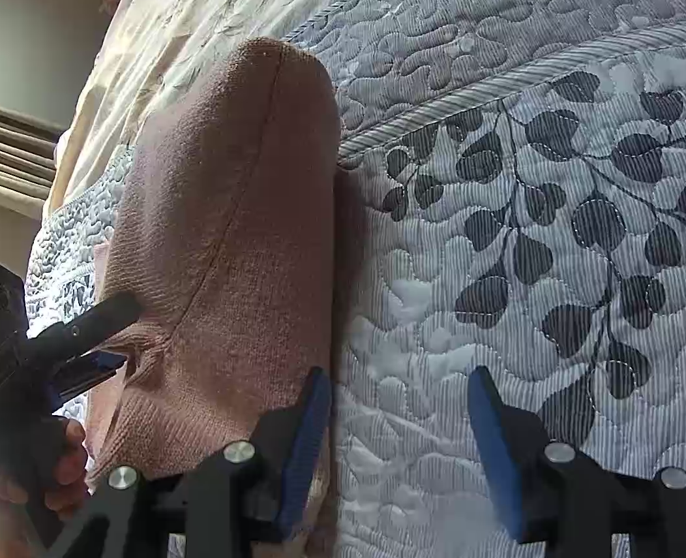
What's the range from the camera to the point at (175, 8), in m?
0.563

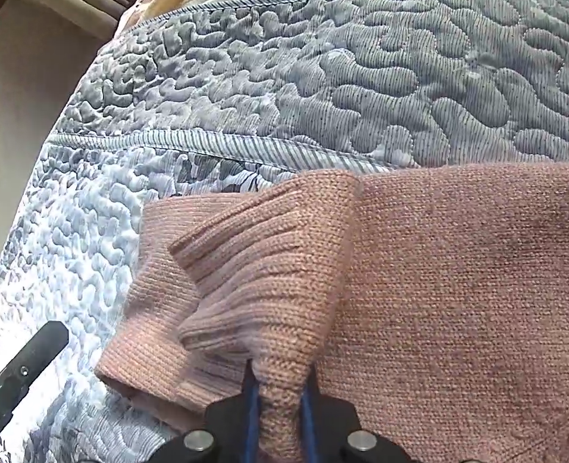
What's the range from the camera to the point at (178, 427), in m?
0.175

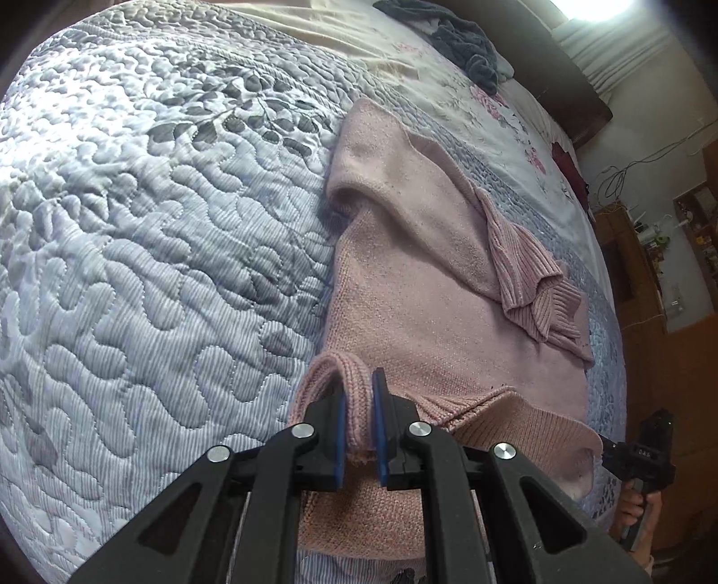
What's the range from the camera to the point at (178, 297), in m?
0.113

